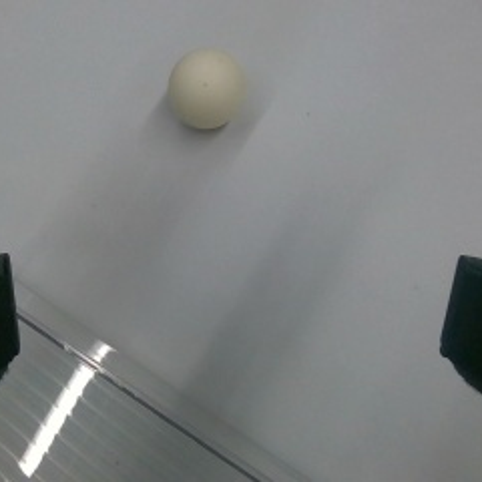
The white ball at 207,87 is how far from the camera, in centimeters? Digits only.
21.6
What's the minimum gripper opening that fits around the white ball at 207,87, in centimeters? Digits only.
3.8
